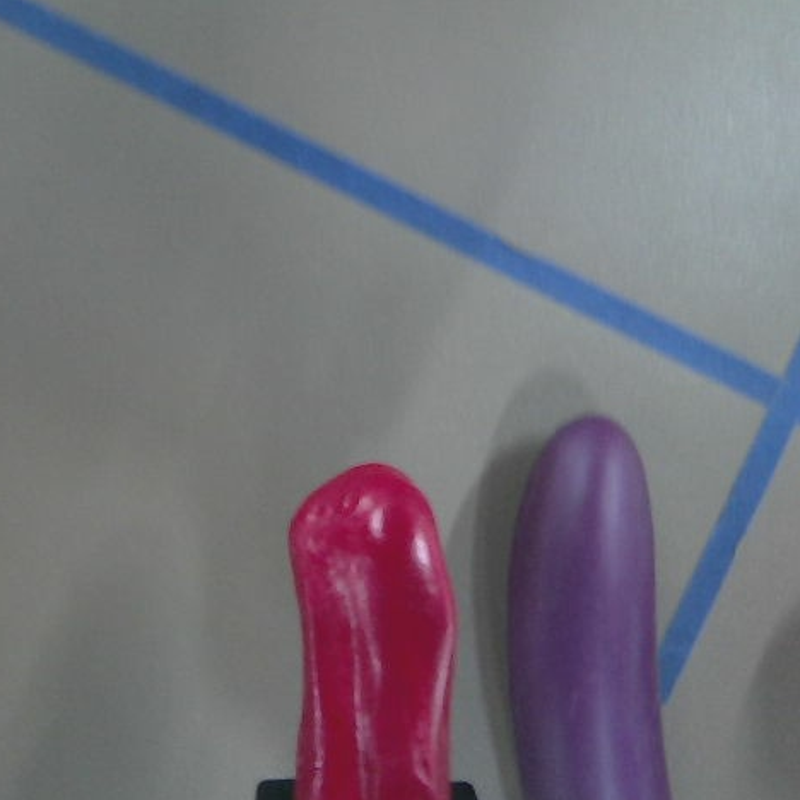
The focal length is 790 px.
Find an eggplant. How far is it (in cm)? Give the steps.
Location: (580, 583)
Endpoints: (508, 619), (653, 609)
Span in pixels = √((653 − 508)² + (619 − 609)²) = 145 px
Real span ≈ 3.9 cm
Depth = focal length × real span ÷ span in pixels = 790 × 3.9 ÷ 145 = 21.2 cm
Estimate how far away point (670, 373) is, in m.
0.24
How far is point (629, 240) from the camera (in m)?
0.24
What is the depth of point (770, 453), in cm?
24.2
